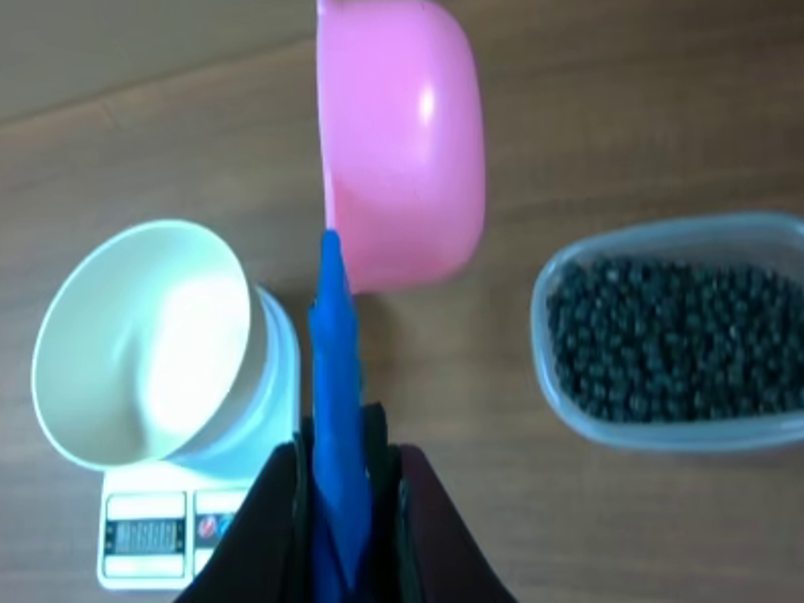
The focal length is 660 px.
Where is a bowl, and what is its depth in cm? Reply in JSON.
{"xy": [772, 240], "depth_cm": 35.5}
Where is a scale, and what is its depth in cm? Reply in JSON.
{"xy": [171, 500], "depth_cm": 45.8}
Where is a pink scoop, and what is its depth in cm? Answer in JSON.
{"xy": [396, 72], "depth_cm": 12.2}
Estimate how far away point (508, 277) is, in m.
0.47
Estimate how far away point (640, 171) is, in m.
0.47
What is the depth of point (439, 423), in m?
0.44
